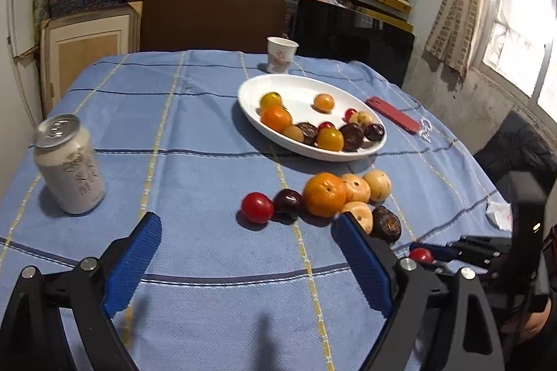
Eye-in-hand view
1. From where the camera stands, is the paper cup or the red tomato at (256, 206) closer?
the red tomato
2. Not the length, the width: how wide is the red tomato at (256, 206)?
around 3.2 centimeters
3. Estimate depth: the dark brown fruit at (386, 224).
around 22.3 centimeters
